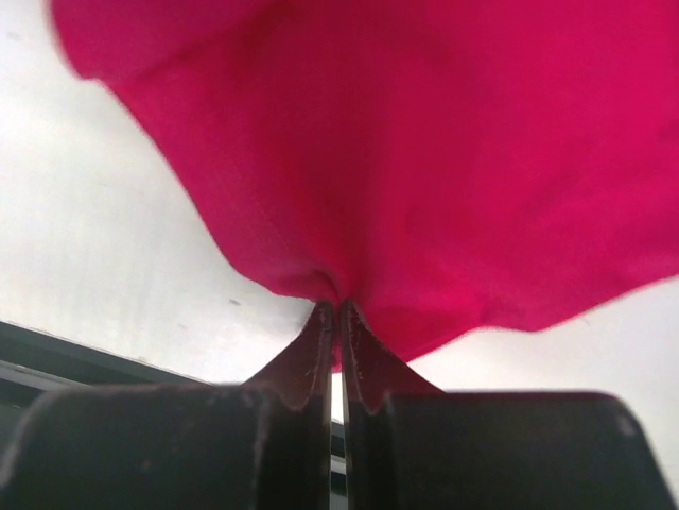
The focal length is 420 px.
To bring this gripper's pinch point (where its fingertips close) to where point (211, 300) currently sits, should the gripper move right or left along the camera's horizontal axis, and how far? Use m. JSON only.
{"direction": "left", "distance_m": 0.047}

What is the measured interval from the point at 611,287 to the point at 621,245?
0.054 feet

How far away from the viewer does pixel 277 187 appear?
132mm

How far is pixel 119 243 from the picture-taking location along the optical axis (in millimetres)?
143

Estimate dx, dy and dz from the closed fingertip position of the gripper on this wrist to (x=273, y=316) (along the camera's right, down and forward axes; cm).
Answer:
(-2.5, 0.3, 0.7)

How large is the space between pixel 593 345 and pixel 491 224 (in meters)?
0.071

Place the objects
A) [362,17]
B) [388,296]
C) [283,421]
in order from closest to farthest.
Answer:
[283,421], [362,17], [388,296]

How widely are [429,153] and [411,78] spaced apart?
0.077 feet

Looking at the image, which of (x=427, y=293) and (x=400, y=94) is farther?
(x=427, y=293)

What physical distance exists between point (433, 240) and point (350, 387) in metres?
0.079

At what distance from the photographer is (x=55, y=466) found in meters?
0.030

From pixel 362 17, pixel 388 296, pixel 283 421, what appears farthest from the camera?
pixel 388 296

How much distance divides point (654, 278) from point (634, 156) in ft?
0.157

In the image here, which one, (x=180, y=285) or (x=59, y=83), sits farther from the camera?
(x=180, y=285)

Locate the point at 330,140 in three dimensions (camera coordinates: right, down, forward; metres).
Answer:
(-0.004, -0.038, 0.129)

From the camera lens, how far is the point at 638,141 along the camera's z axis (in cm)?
13.5

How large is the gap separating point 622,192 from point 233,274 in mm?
139

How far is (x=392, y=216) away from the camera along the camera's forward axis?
0.138 meters

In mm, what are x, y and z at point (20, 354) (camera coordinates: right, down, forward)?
(-126, 37, 160)

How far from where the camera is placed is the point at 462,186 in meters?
0.137

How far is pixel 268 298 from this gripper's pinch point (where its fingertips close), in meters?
0.026

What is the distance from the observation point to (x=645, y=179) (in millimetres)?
140

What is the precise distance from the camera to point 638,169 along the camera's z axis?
139 mm

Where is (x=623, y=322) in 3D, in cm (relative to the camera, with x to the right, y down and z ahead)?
(11.1, 2.4, 16.0)

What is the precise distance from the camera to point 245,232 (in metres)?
0.140

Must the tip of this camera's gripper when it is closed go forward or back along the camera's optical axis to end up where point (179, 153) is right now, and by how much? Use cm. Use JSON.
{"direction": "back", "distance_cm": 2.0}
